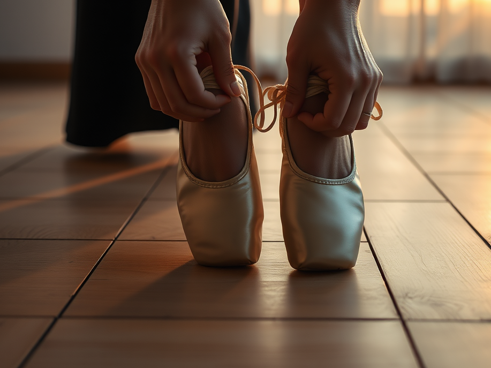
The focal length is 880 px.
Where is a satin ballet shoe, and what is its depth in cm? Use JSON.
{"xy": [222, 202], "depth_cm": 83.9}
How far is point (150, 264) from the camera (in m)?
0.847
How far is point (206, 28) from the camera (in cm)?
80.8
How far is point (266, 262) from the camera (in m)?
0.856
